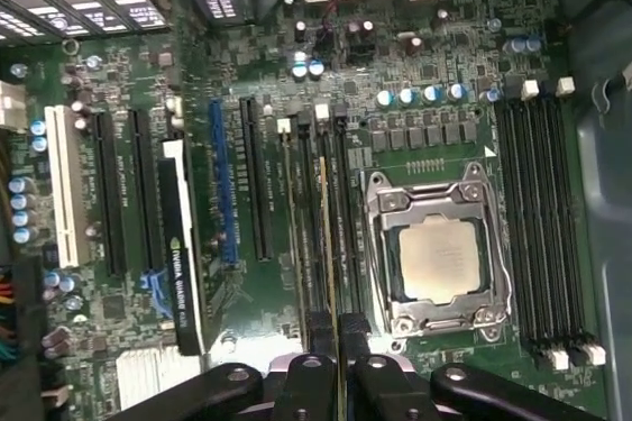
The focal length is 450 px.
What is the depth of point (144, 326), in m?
0.24
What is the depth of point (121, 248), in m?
0.24
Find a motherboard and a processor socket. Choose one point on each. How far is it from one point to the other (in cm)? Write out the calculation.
Motherboard: at (228, 183), depth ≈ 24.6 cm
Processor socket: at (440, 276), depth ≈ 24.4 cm
Gap across the image ≈ 12.8 cm
Depth gap = 24.6 − 24.4 = 0.2 cm
Distance = √(gap across the image² + depth gap²) = √(12.8² + 0.2²) = 12.8 cm
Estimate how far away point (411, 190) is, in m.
0.25
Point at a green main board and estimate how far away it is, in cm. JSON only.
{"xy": [228, 65], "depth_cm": 25.1}
